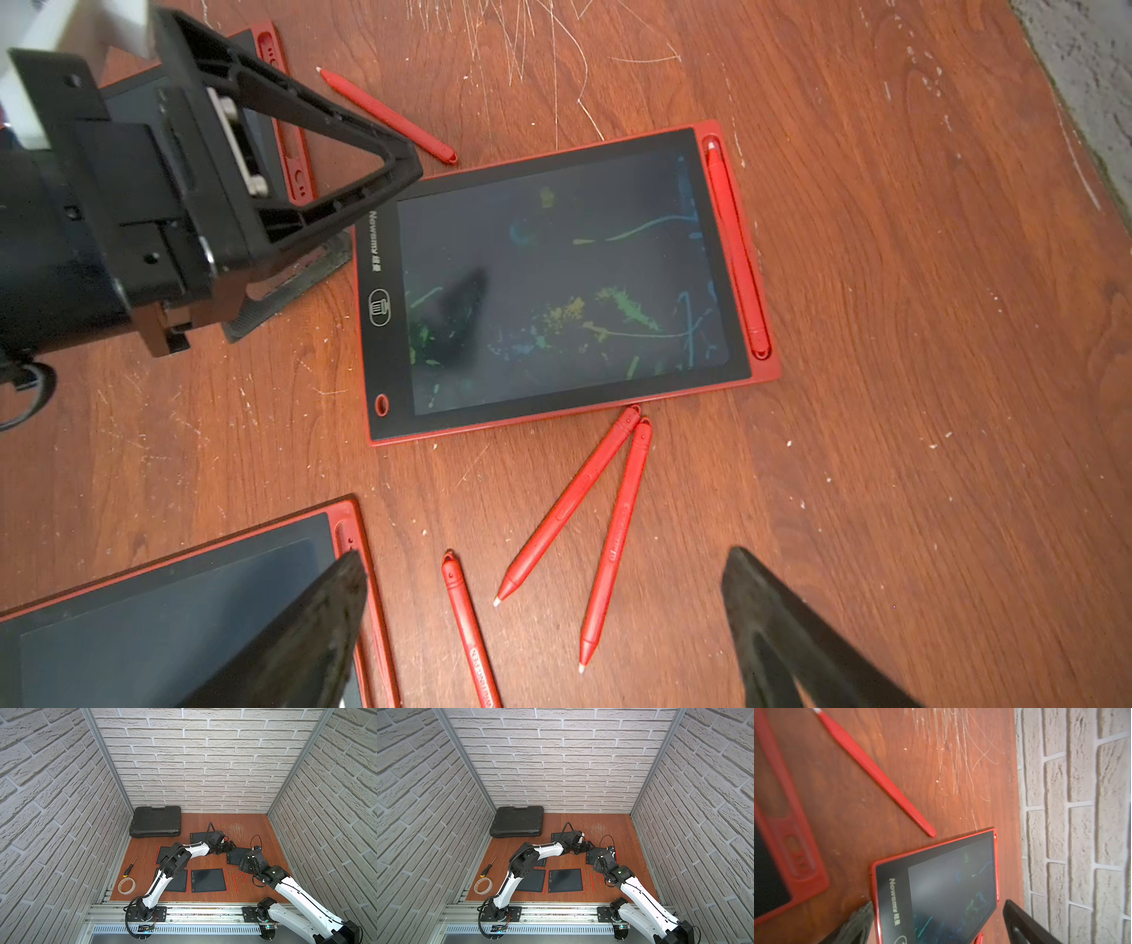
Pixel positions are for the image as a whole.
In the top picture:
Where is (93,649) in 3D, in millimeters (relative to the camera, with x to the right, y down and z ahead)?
(-236, 145, 205)

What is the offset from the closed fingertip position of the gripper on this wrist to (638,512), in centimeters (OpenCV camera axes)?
(4.4, 2.6, 10.6)

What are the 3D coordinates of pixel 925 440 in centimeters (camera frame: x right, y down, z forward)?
(18.9, 4.2, 19.9)

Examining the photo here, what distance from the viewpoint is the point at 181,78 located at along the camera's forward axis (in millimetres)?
120

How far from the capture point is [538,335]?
8.64 inches

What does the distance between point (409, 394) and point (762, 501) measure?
191 millimetres

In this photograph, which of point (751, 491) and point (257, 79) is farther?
point (751, 491)

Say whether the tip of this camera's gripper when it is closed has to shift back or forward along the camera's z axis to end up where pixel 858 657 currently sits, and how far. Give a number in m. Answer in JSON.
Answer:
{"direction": "back", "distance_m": 0.030}

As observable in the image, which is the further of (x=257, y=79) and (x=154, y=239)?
(x=257, y=79)

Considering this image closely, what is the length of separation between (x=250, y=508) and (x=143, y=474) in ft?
0.221

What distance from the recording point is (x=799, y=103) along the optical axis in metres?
0.236

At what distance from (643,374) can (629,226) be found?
0.257 ft

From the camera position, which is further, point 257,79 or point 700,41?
point 700,41

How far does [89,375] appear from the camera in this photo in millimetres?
233

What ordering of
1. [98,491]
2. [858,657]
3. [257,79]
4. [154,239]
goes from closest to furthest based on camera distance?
[858,657]
[154,239]
[257,79]
[98,491]

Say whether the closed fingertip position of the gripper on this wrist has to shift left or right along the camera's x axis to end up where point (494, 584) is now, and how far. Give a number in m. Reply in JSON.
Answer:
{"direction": "left", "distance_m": 0.029}

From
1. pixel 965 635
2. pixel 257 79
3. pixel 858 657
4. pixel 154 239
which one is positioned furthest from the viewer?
pixel 965 635

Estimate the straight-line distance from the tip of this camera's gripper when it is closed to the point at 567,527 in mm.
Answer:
113

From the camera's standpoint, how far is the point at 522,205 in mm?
232

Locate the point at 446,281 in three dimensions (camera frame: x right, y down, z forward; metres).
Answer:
(-0.060, -0.037, 0.227)

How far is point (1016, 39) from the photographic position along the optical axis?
23.6cm

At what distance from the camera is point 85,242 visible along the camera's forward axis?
0.335ft

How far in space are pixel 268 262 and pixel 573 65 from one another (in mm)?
214

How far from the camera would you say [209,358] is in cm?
23.0

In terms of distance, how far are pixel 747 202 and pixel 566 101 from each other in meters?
0.123

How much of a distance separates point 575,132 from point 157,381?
0.922 ft

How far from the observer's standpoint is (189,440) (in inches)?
8.76
